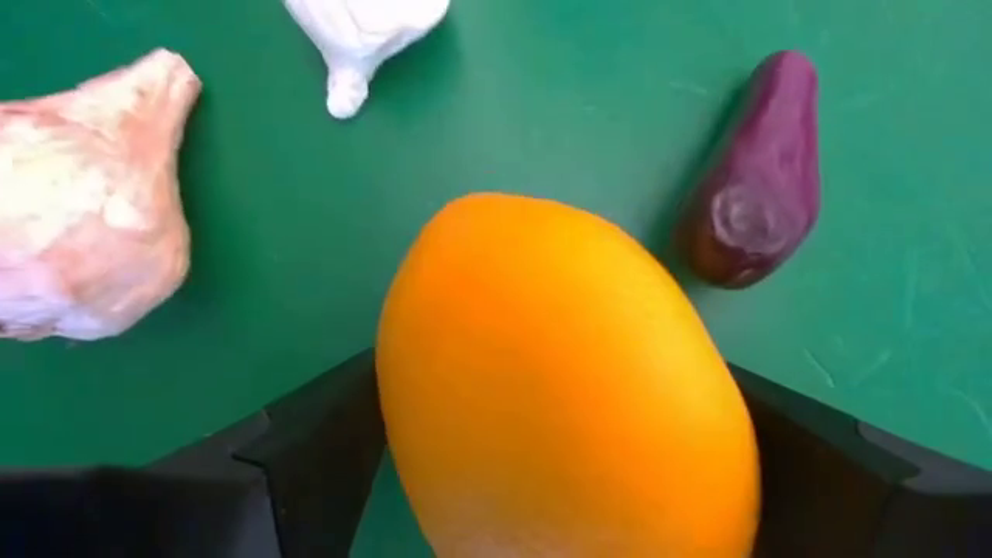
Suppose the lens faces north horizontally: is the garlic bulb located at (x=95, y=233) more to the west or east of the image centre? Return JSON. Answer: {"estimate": "west"}
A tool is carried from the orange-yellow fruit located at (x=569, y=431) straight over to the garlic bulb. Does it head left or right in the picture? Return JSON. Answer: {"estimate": "left"}
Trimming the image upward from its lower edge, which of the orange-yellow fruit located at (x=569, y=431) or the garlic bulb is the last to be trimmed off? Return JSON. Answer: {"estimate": "the garlic bulb"}
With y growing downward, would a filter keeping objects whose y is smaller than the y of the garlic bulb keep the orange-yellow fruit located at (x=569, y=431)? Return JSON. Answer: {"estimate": "no"}
